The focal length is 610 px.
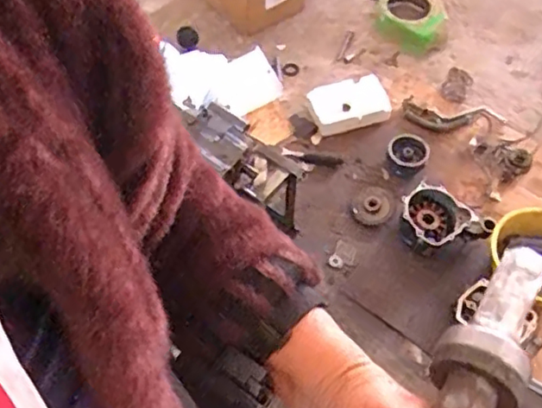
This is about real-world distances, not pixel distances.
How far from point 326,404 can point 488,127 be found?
5.357 ft

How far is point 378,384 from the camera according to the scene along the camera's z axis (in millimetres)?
348

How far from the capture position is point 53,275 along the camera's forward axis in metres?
0.210

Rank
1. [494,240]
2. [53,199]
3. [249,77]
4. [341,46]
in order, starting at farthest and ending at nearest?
1. [341,46]
2. [249,77]
3. [494,240]
4. [53,199]

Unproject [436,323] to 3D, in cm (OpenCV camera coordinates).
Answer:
(41.2, 29.8, 152.1)

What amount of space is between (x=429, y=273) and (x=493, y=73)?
2.634ft

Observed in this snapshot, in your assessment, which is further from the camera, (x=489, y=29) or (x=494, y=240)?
(x=489, y=29)

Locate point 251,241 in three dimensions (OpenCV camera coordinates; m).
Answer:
(-0.013, 0.024, 0.400)

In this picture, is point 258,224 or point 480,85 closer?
point 258,224

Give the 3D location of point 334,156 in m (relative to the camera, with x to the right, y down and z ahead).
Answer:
(0.184, -0.136, 1.778)

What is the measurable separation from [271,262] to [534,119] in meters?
1.706

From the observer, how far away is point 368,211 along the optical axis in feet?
5.361

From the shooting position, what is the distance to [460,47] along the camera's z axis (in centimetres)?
209.9

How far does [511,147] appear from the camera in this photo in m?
1.775

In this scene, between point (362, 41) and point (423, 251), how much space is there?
844mm

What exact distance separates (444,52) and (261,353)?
6.203 ft

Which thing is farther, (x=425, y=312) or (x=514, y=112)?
(x=514, y=112)

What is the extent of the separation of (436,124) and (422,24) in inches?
17.94

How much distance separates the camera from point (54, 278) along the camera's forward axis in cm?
21.1

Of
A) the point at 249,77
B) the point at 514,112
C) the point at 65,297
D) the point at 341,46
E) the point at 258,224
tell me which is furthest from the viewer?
the point at 341,46

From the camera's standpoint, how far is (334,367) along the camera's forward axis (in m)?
0.365

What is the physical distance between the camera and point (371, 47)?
206.5 cm

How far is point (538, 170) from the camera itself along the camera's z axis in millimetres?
1780
